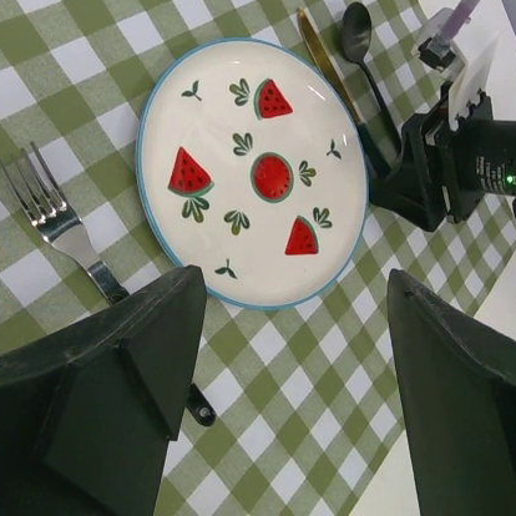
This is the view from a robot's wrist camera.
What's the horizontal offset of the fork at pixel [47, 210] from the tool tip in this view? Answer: left by 6.0in
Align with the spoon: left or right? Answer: right
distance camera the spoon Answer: 17.9in
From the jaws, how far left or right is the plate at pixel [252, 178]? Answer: left by 1.6in
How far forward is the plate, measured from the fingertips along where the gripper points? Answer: 7.1in
